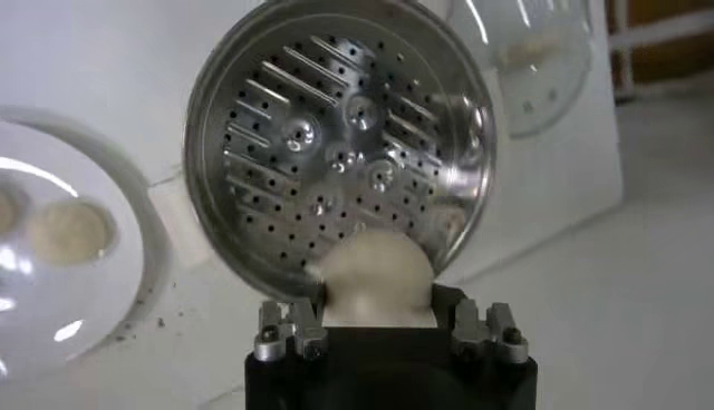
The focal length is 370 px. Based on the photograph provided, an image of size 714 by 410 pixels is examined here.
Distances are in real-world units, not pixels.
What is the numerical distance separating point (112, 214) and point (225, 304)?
194mm

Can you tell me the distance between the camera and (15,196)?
0.437 m

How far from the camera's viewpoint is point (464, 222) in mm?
375

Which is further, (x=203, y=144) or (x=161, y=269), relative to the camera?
(x=161, y=269)

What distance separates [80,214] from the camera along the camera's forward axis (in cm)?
45.5

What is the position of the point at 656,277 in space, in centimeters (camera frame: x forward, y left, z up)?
(55.0, -44.9, -10.8)

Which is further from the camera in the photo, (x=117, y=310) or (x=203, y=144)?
(x=117, y=310)

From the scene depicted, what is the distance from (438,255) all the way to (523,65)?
34.4 centimetres

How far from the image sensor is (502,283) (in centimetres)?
63.8

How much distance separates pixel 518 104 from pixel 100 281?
2.158 feet

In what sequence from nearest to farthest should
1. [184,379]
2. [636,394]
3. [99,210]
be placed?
[636,394] → [99,210] → [184,379]

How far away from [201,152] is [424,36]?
0.743 feet

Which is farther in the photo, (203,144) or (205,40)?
(205,40)

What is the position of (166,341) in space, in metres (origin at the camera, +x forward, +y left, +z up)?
(0.525, 0.282, -0.195)

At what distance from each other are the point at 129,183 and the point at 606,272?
2.372 ft

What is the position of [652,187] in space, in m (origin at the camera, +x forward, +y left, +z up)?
(0.809, -0.650, 0.042)

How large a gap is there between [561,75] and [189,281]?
65.7cm

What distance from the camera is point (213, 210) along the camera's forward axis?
1.024 feet

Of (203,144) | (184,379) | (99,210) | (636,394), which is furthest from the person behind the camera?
(184,379)

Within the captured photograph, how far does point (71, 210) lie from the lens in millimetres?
453

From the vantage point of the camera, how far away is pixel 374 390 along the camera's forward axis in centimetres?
12.9

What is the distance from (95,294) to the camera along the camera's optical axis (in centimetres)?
48.1

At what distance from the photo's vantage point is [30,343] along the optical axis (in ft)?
1.577
